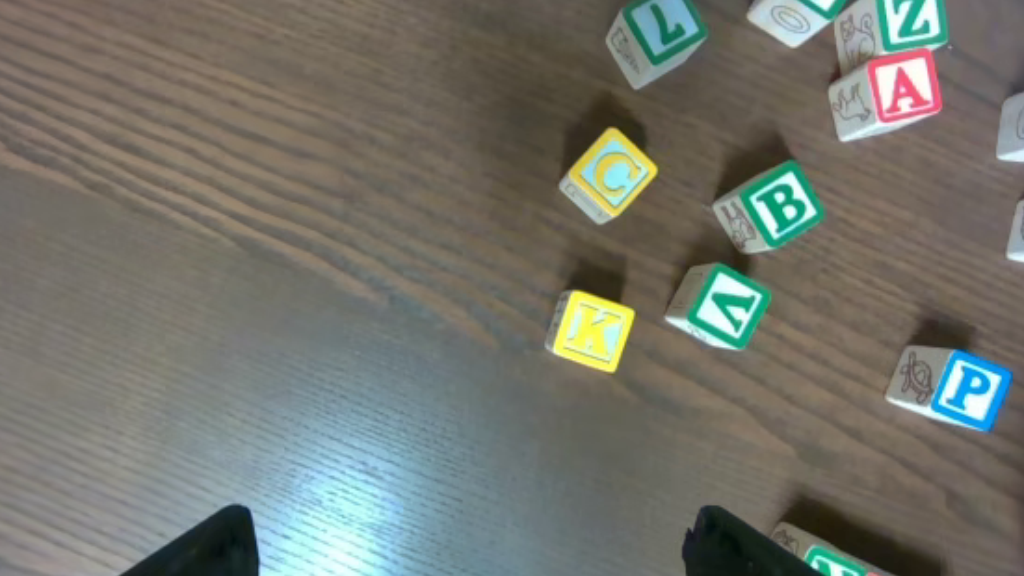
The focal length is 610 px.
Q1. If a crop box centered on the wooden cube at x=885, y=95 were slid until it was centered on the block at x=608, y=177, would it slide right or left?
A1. left

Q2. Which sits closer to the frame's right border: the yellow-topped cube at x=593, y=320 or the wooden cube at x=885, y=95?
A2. the wooden cube

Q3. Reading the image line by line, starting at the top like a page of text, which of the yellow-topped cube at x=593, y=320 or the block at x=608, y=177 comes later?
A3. the yellow-topped cube

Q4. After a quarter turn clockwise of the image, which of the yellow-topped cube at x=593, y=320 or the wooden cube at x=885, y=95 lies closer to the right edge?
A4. the wooden cube

